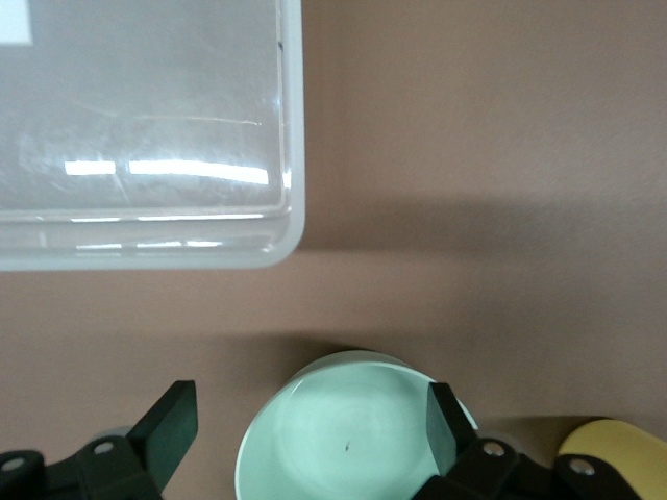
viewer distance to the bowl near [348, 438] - 231 mm
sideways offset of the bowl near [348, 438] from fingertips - right 17 mm
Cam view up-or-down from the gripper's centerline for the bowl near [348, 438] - down
